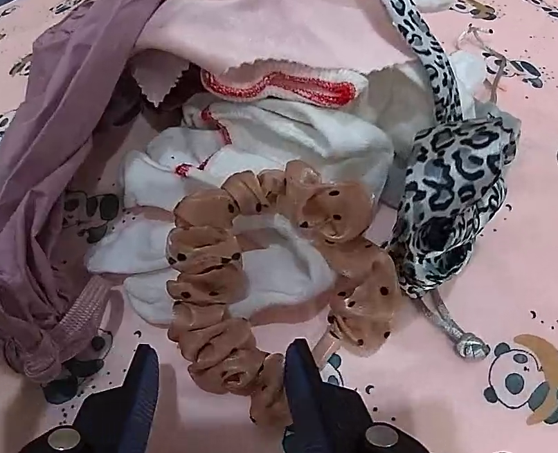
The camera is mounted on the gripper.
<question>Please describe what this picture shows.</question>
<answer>The picture shows a gripper's dark fingers near a gathered brown band with dark dots, amid assorted fabric items on a pink panda-print cloth.</answer>
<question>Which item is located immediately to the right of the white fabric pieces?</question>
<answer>The leopard-print fabric item is to the right of the white fabric pieces.</answer>
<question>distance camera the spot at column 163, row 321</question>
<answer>136 millimetres</answer>
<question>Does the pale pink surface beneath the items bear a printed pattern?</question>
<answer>Yes, it does.</answer>
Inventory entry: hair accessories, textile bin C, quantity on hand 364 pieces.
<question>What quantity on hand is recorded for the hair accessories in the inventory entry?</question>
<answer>364 pieces</answer>
